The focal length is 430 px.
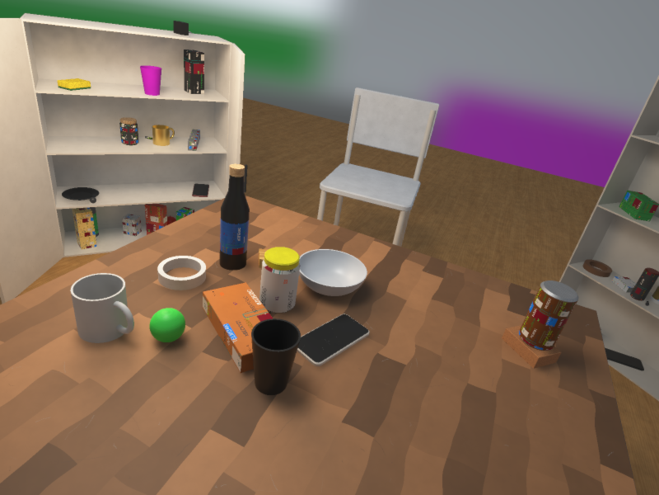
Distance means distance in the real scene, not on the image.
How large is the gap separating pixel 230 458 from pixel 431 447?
28.6 cm

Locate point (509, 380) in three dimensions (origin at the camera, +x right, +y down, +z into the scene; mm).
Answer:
(325, 240, 768)

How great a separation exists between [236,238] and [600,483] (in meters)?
0.752

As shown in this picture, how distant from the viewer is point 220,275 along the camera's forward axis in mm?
926

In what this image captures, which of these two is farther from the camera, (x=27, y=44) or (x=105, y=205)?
(x=105, y=205)

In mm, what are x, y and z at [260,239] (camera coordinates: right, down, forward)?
(-176, -20, 1090)

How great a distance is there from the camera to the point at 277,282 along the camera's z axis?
79.8 centimetres

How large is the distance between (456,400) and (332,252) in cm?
42.7

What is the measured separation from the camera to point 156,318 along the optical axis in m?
0.701

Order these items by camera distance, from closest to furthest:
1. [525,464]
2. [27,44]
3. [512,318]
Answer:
1. [525,464]
2. [512,318]
3. [27,44]

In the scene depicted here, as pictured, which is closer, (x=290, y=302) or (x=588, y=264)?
(x=290, y=302)

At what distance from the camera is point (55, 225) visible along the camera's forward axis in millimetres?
1865

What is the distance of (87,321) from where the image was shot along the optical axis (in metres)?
0.681

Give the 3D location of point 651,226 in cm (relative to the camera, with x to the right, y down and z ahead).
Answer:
(126.6, -8.3, 167.5)

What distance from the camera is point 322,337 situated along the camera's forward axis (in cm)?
78.5

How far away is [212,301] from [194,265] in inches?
6.90

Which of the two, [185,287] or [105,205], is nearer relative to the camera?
[185,287]

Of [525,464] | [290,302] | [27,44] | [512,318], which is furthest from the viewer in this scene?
[27,44]

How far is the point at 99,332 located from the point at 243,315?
0.232m

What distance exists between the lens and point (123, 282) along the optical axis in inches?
28.13

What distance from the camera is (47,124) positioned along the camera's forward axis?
6.191 ft

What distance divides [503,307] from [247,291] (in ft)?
1.911

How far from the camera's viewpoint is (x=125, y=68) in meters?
1.919
